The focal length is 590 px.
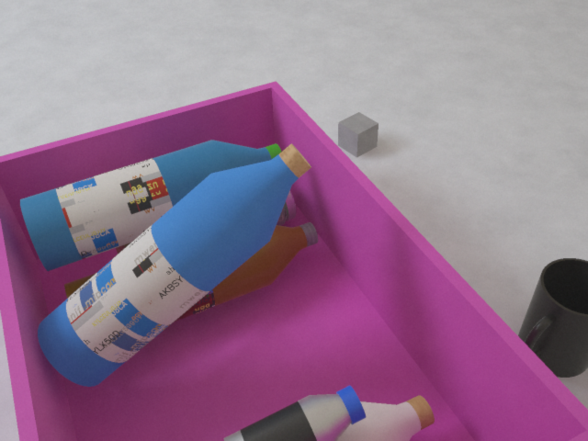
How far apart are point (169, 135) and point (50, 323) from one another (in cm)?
31.7

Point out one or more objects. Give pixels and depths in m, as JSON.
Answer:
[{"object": "mug", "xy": [559, 321], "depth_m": 0.613}, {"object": "bottle", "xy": [168, 268], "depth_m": 0.547}, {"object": "block", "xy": [357, 134], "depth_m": 0.950}]

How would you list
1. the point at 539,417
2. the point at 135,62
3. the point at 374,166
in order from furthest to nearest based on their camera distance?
the point at 135,62 > the point at 374,166 > the point at 539,417

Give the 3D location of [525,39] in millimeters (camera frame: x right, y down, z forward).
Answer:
(500, -393, 1274)

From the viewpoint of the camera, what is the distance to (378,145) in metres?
1.00

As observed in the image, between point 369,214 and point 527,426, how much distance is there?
0.27 m

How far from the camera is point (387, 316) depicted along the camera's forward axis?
715 millimetres

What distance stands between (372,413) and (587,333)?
24.5cm

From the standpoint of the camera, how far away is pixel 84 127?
1.08 meters

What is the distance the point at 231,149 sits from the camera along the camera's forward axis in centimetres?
72.2

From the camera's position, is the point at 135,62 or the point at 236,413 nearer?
the point at 236,413

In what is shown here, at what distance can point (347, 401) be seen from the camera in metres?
0.49

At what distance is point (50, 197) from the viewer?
65.8 centimetres

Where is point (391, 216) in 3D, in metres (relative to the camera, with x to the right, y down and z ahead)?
(0.103, -0.004, 0.622)

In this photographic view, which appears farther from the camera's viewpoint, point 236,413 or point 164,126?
point 164,126

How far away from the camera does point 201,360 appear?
0.69 m

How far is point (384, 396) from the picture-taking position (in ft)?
2.14

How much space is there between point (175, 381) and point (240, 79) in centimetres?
69.4
